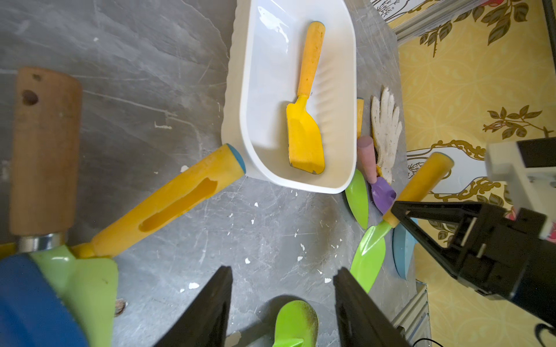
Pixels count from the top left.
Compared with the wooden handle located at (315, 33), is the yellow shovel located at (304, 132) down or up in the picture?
Down
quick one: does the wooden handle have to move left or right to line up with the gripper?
Left
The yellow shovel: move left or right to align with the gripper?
Left
